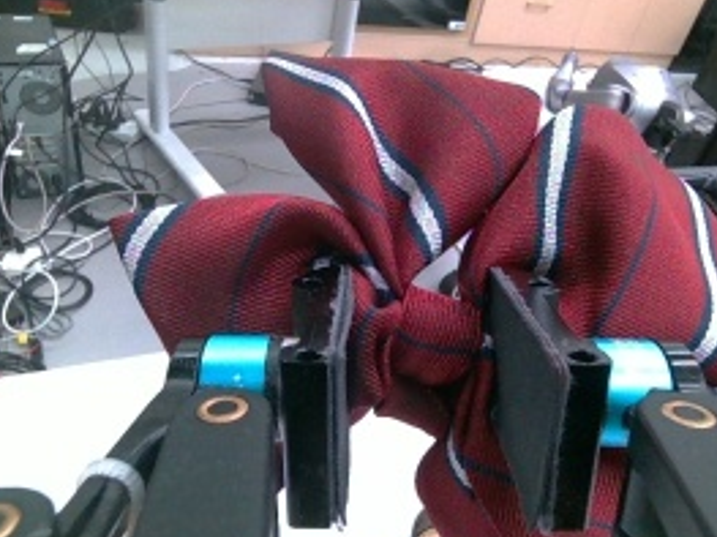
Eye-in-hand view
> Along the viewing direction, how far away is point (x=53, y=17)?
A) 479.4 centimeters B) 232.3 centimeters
B)
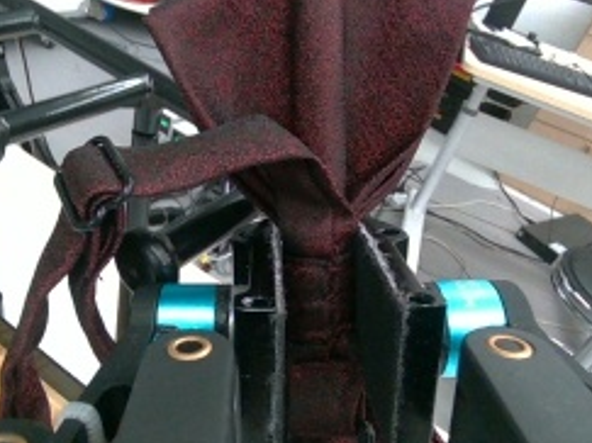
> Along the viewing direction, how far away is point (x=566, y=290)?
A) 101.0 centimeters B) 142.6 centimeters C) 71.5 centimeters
A)
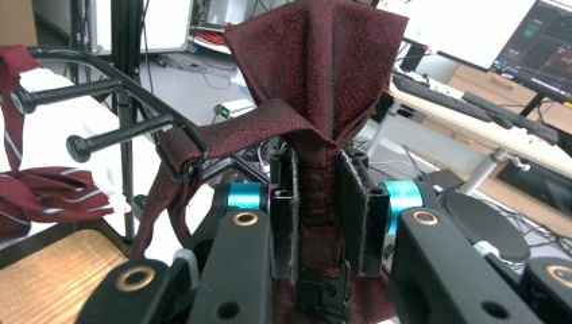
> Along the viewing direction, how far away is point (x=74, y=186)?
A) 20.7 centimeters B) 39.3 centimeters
A)
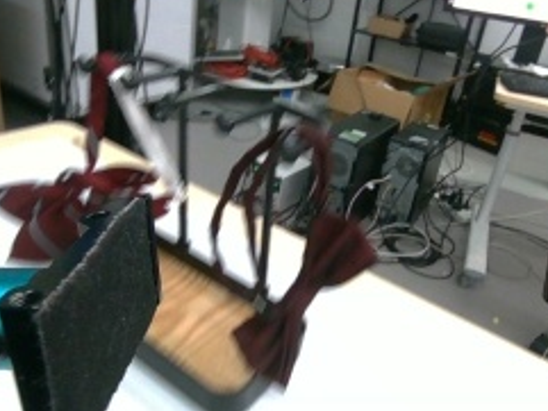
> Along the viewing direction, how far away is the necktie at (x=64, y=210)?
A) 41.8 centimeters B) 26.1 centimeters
A)
